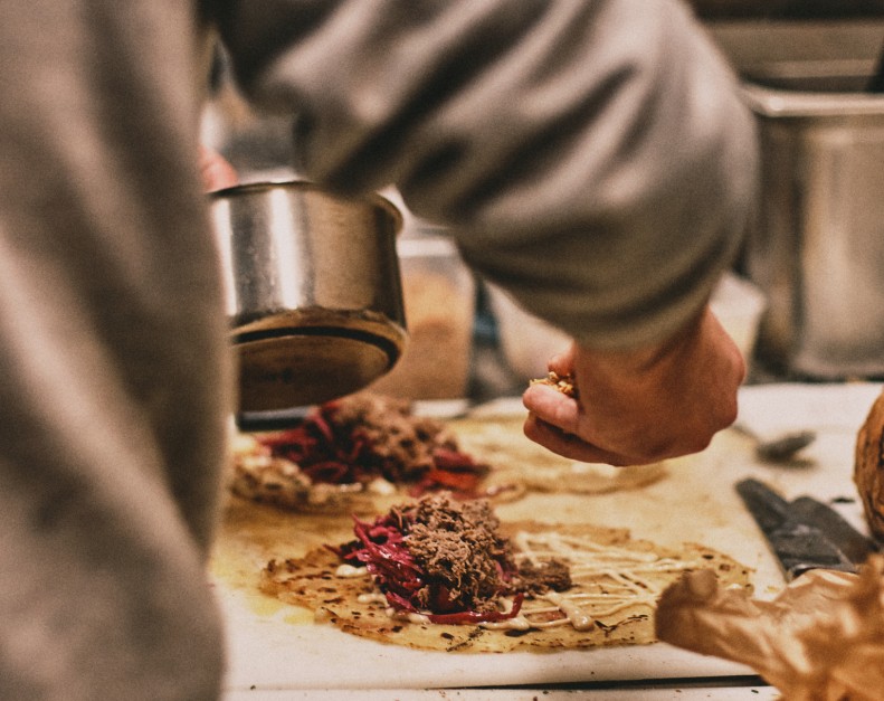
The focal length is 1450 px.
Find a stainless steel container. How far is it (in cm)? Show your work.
Location: (307, 291)
Endpoints: (292, 181), (325, 400)
Size in pixels = √((325 − 292)² + (400 − 181)²) = 221 px
True size ≈ 12.8 cm
Depth = focal length × true size ÷ size in pixels = 1450 × 12.8 ÷ 221 = 84.0 cm
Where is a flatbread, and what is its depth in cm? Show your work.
Location: (541, 618)
Endpoints: (266, 591), (749, 578)
Size in pixels = √((749 − 266)² + (591 − 578)²) = 483 px
True size ≈ 29.2 cm
Depth = focal length × true size ÷ size in pixels = 1450 × 29.2 ÷ 483 = 87.7 cm
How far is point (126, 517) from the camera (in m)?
0.543
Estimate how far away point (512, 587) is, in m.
0.865
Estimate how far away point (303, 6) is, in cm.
52.6
